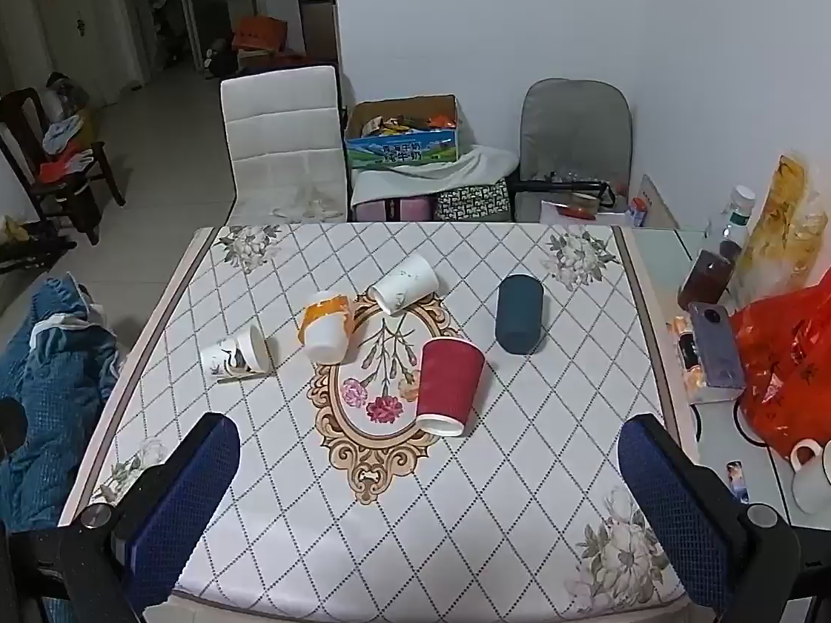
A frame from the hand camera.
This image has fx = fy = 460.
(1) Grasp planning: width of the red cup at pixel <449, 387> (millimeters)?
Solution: Around 77 millimeters.
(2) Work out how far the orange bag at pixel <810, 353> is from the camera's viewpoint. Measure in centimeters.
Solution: Around 45.8 centimeters.
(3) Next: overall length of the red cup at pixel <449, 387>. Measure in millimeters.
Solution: Around 130 millimeters.
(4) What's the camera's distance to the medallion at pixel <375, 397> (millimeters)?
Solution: Around 626 millimeters.
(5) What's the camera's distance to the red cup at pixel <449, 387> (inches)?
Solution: Around 22.1 inches.
